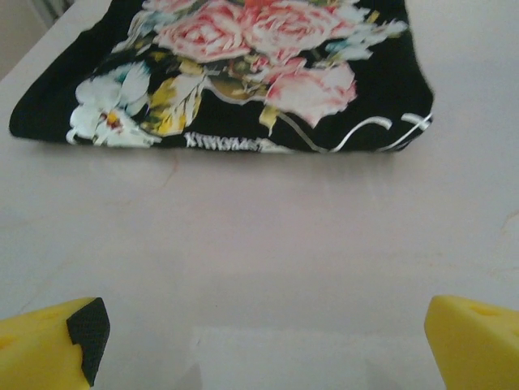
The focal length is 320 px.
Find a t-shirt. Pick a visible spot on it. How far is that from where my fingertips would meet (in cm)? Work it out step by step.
Where the fingertips would meet: pixel (265, 313), depth ≈ 9.4 cm
T-shirt: pixel (235, 73), depth ≈ 18.3 cm
Ahead = object depth − fingertip depth = 18.3 − 9.4 = 8.9 cm
Right of the fingertips ≈ -1.6 cm
Down from the fingertips ≈ -10.4 cm
Total distance = √(ahead² + right² + down²) = √(8.9² + (-1.6)² + (-10.4)²) = 13.8 cm
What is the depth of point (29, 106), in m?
0.20
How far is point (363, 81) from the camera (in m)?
0.17
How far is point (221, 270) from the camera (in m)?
0.15
